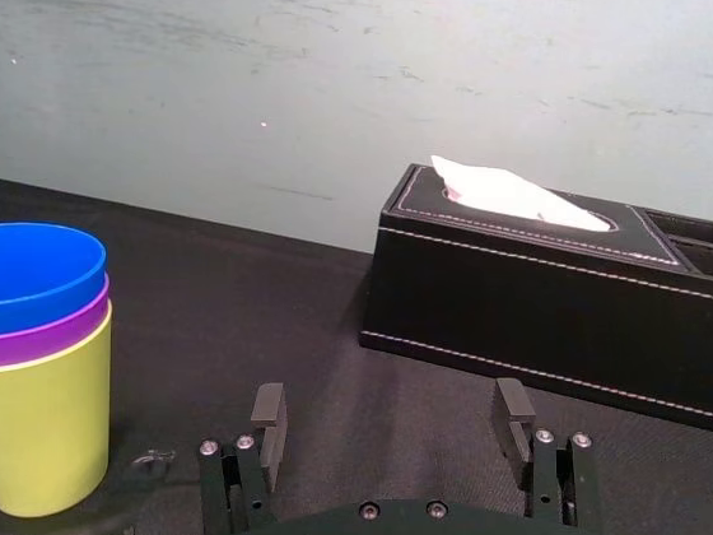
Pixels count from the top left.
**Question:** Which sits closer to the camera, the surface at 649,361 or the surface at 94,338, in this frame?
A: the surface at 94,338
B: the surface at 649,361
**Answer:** A: the surface at 94,338

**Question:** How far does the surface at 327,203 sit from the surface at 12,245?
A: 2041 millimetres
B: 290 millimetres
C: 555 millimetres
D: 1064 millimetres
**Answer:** C: 555 millimetres

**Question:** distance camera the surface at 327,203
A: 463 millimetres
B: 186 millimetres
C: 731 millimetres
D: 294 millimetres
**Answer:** C: 731 millimetres

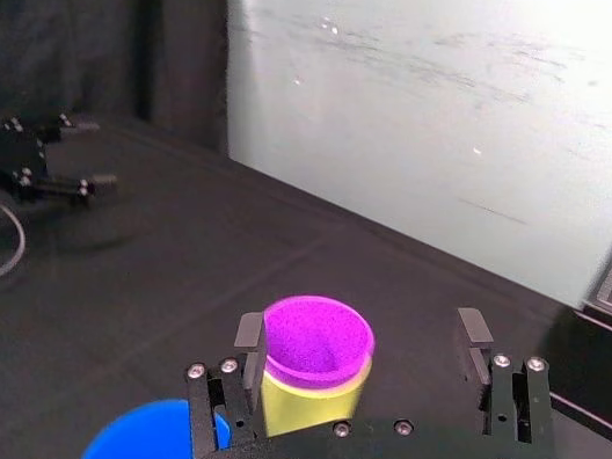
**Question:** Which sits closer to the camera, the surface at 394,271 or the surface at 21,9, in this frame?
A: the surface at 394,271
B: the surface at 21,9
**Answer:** A: the surface at 394,271

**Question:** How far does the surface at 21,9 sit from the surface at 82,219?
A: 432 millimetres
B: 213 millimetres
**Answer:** A: 432 millimetres

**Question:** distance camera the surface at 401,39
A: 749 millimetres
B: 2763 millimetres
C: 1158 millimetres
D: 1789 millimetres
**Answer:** A: 749 millimetres

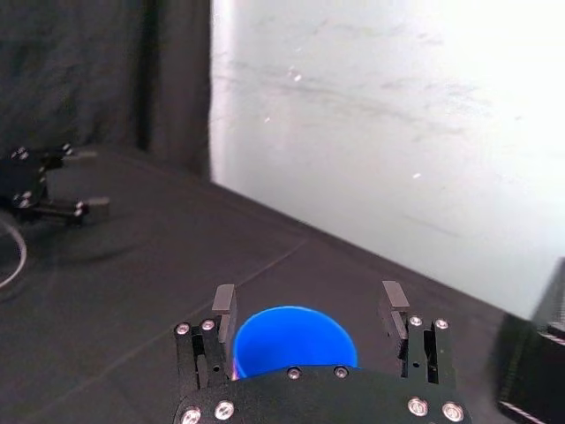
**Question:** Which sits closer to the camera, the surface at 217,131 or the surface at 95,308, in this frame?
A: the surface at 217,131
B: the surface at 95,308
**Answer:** B: the surface at 95,308

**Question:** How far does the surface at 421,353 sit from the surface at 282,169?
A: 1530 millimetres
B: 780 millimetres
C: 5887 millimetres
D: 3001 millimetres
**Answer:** B: 780 millimetres

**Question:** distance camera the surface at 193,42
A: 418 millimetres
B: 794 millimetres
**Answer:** B: 794 millimetres

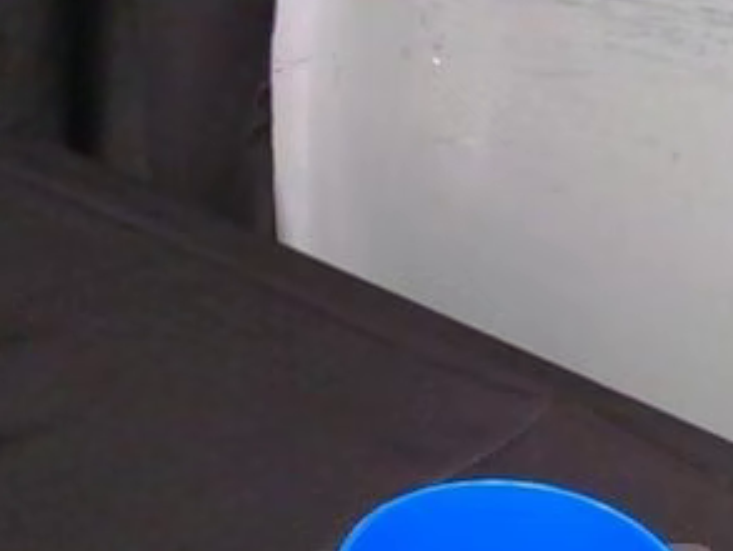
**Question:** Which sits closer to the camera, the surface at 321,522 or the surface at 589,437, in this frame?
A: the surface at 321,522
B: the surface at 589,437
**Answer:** A: the surface at 321,522

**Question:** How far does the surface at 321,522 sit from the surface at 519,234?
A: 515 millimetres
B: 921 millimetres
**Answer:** A: 515 millimetres

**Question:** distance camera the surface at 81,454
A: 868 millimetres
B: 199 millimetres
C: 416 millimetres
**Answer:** C: 416 millimetres

